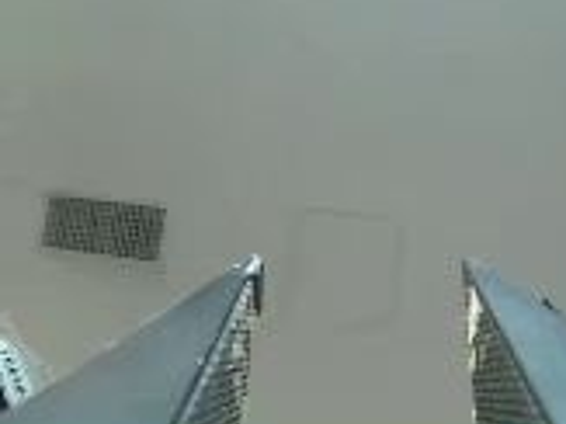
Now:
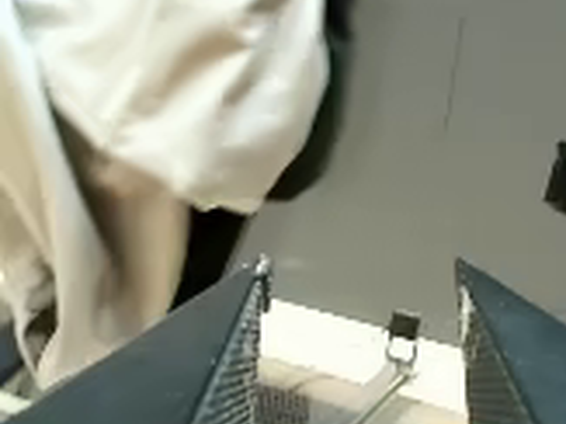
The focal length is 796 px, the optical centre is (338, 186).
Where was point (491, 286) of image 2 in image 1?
on the gripper
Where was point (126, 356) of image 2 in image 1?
on the gripper
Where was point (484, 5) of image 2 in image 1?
[430, 161]
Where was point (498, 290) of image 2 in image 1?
on the gripper
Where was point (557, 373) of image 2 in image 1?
on the gripper
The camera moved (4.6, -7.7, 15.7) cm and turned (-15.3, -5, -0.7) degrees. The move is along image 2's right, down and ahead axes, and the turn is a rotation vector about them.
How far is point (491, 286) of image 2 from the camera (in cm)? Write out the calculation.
Same point in image 1: it moves with the camera, so can't triangulate
Depth by eye ≈ 14.8 cm
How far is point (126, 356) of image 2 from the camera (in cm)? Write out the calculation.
Same point in image 1: it moves with the camera, so can't triangulate
Depth by eye ≈ 11.9 cm
